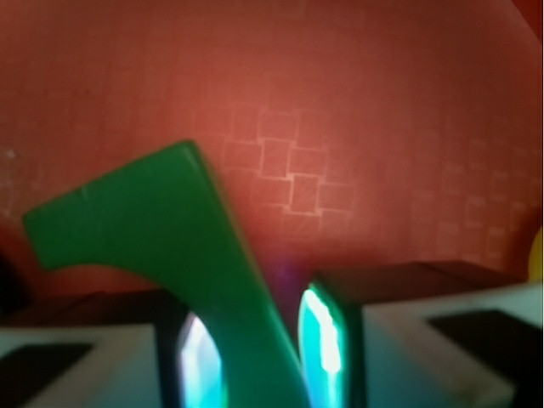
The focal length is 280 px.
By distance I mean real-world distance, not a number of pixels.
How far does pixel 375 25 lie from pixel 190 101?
0.057m

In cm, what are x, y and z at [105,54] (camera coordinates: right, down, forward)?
(-4.1, -4.1, 7.1)

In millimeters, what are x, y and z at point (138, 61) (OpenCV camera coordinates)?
(-32, -39, 72)

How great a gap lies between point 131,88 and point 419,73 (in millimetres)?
81

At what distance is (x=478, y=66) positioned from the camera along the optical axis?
7.9 centimetres

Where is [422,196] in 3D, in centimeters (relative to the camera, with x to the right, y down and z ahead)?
(4.6, -0.3, 7.7)

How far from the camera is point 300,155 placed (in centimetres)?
7.4

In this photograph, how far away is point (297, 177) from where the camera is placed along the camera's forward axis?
0.074m

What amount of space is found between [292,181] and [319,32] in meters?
0.042

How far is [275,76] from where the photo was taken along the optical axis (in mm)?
74

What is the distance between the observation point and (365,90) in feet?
0.250

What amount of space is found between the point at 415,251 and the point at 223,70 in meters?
0.072

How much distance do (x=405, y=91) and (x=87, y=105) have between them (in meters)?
0.087

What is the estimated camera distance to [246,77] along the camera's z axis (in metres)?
0.074

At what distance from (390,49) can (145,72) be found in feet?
0.224

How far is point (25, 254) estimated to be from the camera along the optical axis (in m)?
0.068

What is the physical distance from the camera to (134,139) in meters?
0.071

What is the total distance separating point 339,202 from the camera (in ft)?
0.246
